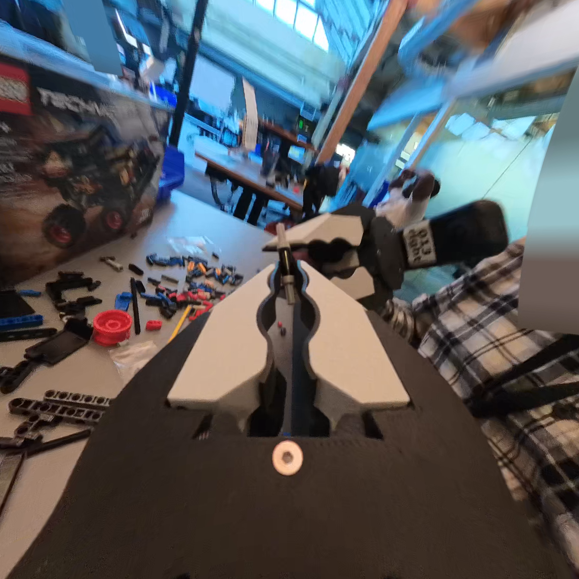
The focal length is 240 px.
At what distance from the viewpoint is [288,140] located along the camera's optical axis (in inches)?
100.71

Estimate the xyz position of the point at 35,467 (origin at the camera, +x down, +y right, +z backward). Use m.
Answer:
(0.111, -0.158, -0.151)

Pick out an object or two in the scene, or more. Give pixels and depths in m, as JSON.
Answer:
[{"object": "plaid shirt", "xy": [469, 344], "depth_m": 0.273}, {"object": "red wheel", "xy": [111, 326], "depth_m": 0.237}, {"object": "grey table", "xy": [203, 219], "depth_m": 0.575}, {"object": "small lego assembly", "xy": [286, 266], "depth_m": 0.139}]

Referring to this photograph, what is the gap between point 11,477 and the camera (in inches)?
5.55

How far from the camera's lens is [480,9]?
9.510ft

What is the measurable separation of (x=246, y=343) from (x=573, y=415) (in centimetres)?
26.8

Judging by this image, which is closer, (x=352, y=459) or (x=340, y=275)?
(x=352, y=459)

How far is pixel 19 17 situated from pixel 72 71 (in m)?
4.410

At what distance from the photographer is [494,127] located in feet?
9.764

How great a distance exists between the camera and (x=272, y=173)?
211.0 centimetres

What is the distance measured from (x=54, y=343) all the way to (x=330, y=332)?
0.253 m

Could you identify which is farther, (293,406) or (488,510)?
(293,406)

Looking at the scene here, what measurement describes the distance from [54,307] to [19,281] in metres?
0.046

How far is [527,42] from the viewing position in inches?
96.65

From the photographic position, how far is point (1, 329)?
0.661 feet

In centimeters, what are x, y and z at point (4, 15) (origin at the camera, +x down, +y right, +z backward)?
(-286.0, -296.7, -253.3)

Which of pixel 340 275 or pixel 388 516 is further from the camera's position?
pixel 340 275

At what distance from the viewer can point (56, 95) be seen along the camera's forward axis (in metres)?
0.205
